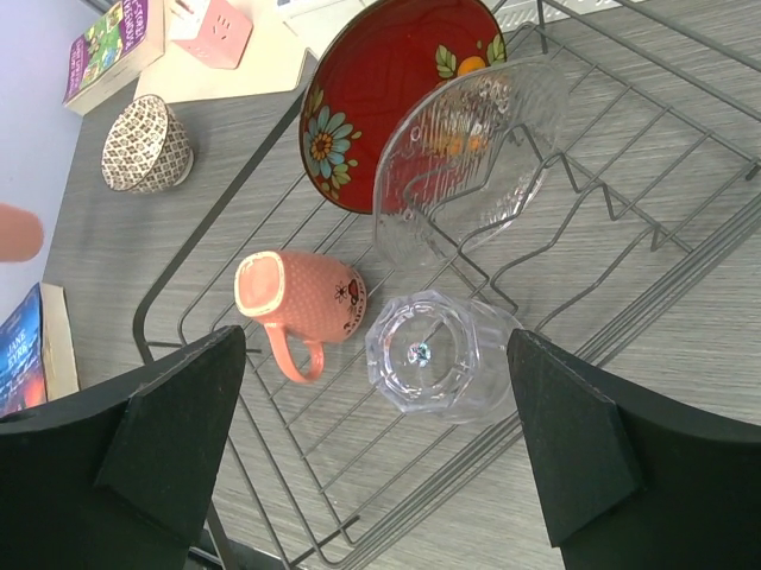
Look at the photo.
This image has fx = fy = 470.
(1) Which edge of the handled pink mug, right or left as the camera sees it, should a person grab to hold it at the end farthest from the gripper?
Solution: left
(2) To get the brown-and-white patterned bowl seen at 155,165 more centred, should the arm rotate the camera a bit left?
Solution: yes
